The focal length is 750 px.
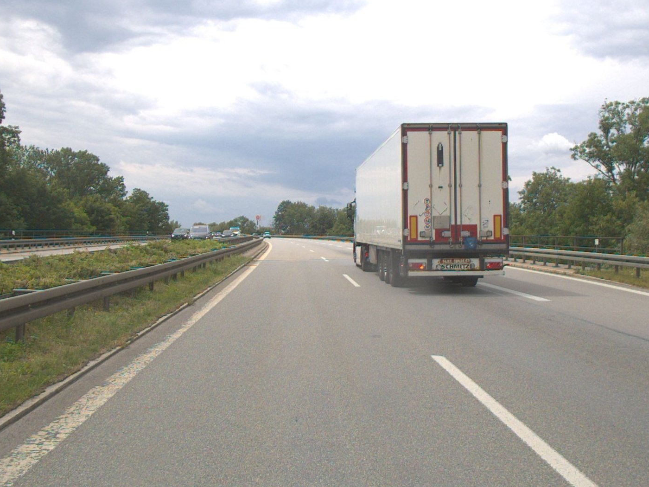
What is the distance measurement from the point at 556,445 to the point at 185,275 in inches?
665

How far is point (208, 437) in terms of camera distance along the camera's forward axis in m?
5.85

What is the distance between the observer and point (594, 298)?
1771 centimetres

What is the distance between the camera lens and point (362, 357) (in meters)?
9.68

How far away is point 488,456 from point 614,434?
1.32 metres

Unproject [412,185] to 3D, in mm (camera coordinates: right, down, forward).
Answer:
(2002, -1247, 17011)

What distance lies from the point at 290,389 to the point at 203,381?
0.97 m

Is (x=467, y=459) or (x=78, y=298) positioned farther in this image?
(x=78, y=298)

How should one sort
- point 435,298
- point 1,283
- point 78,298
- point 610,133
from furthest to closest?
1. point 610,133
2. point 435,298
3. point 78,298
4. point 1,283

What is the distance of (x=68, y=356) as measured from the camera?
8504mm

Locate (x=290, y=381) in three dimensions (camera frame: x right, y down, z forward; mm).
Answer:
(-362, 1420, 8114)

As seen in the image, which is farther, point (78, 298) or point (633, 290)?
point (633, 290)

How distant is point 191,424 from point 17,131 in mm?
79498

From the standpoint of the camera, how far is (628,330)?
1221 centimetres

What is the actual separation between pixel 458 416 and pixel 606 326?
23.5 feet

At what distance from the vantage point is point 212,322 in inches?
532

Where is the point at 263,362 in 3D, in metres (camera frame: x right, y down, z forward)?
(-0.76, 1.40, 9.25)

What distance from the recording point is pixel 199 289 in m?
19.7

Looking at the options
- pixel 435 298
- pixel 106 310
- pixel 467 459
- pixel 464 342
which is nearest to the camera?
pixel 467 459

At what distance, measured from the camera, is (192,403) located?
6.98 m

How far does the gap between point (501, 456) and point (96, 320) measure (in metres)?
7.85

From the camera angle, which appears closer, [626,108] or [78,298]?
[78,298]

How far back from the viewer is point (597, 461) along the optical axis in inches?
209
